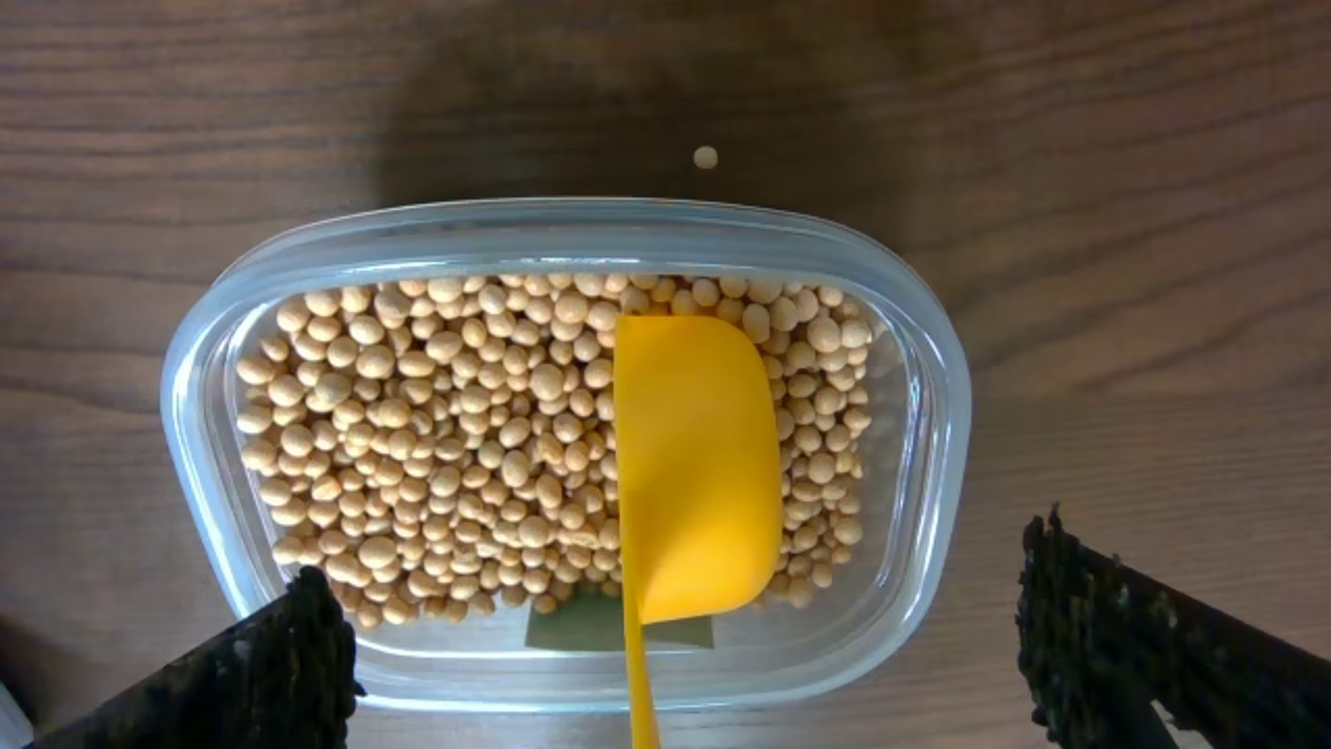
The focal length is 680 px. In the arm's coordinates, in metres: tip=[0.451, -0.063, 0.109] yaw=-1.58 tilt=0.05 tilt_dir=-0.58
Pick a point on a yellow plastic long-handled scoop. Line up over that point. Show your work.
Yellow plastic long-handled scoop: pixel (695, 419)
Going straight down, the gripper lands at: (654, 477)
Offset right in the image ≈ 0.008 m
Offset up in the image ≈ 0.010 m
Image right, in the arm's axes = (cos(yaw), sin(yaw)) = (cos(-1.58), sin(-1.58)) = (-0.009, -1.000)
Image up, in the arm's axes = (-sin(yaw), cos(yaw)) = (1.000, -0.009)
Move = offset right * image right + offset up * image up = 0.008 * (-0.009, -1.000) + 0.010 * (1.000, -0.009) = (0.010, -0.008) m
Goal = tip + move = (0.451, -0.063) + (0.010, -0.008) = (0.461, -0.071) m
Distance to move = sqrt(0.010^2 + (-0.008)^2) = 0.013 m
Lined up before the move (within 0.02 m)? 0.013 < 0.02, so yes
